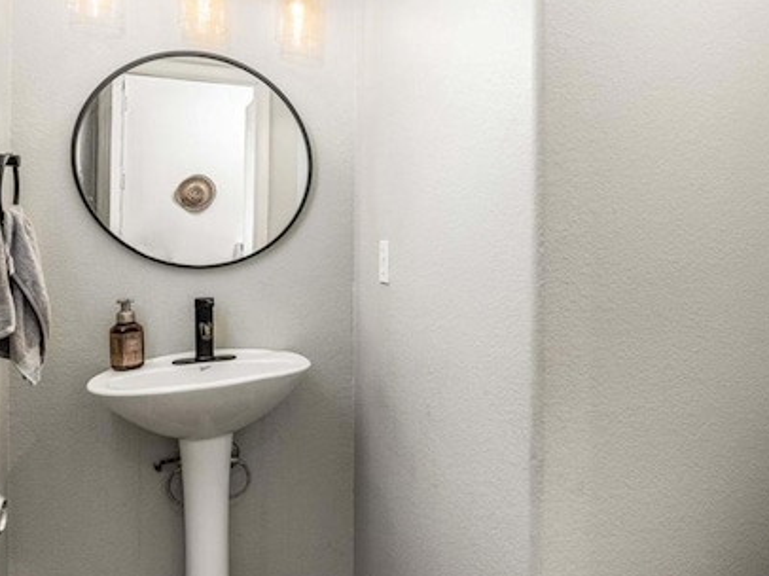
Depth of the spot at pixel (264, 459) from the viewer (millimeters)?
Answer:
1835 millimeters
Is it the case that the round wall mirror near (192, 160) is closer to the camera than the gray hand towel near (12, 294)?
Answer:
no
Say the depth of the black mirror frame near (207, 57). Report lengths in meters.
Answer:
1.730 meters
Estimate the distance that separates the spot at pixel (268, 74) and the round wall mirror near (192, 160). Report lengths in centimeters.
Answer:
28.6 centimeters
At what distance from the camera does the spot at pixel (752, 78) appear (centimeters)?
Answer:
128.8 centimeters
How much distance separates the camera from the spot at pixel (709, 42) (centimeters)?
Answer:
124.6 centimeters
